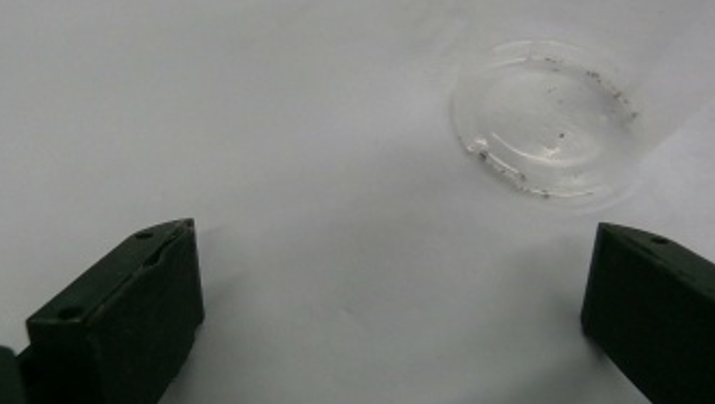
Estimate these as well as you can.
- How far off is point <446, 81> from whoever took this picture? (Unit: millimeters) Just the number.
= 134
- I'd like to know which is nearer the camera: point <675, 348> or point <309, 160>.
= point <675, 348>
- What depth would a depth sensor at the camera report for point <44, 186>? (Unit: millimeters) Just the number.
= 115
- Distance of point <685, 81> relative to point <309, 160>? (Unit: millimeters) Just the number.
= 110
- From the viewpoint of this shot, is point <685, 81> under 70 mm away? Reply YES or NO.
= NO
